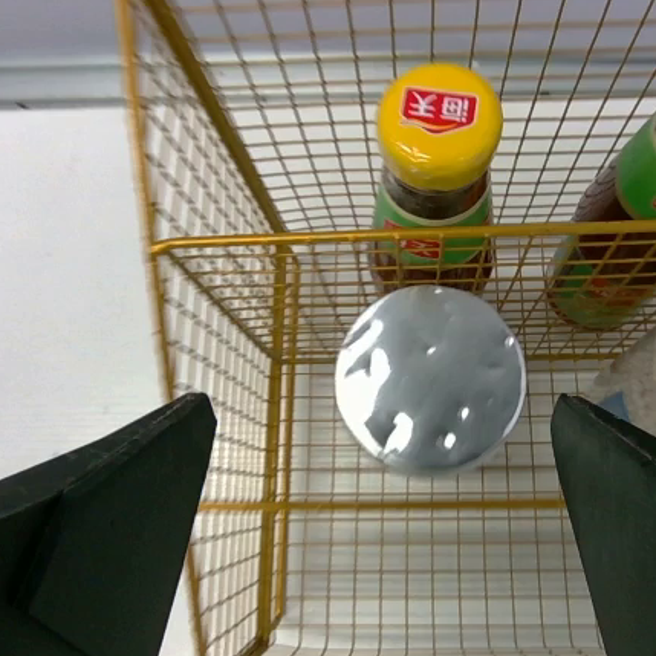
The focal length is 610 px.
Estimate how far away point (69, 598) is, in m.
0.086
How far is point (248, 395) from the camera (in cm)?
36.3
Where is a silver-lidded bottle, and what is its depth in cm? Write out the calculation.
Pixel: (430, 363)
Endpoints: (335, 379), (525, 379)
Apparent span = 525 - 335 = 190 px
Physical span ≈ 5.5 cm
Depth = focal length × physical span / apparent span = 610 × 5.5 / 190 = 17.7 cm
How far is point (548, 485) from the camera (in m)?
0.337
